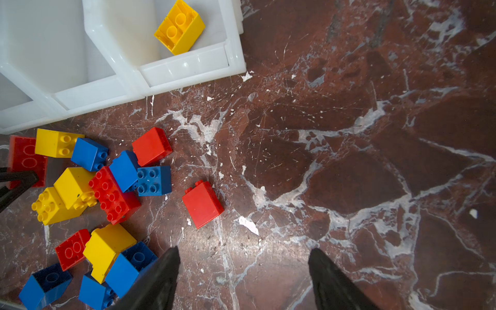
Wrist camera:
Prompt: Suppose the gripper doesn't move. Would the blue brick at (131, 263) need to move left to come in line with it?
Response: no

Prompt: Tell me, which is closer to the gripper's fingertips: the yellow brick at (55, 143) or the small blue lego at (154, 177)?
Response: the small blue lego

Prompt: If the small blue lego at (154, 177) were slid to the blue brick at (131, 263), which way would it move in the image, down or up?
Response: down

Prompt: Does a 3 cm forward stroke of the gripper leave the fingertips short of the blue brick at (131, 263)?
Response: yes

